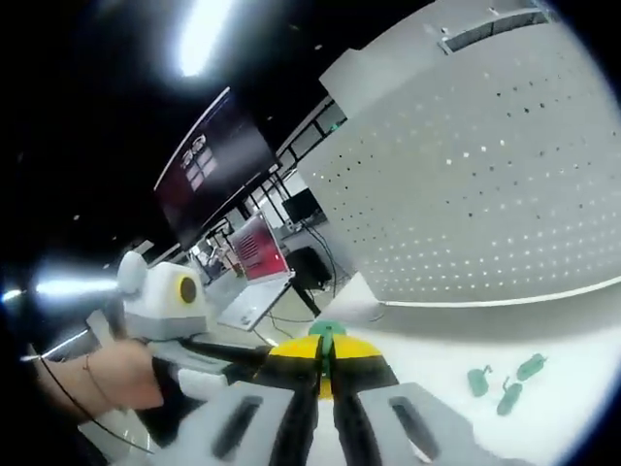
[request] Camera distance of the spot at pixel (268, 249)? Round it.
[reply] Approximately 71 centimetres.
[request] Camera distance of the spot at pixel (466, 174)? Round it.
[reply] Approximately 20 centimetres.
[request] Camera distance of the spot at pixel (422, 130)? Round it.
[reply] Approximately 21 centimetres.
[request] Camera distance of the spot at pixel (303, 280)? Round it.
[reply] Approximately 286 centimetres.
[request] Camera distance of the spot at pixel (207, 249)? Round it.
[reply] Approximately 471 centimetres.
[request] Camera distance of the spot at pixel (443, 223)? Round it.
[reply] Approximately 26 centimetres.
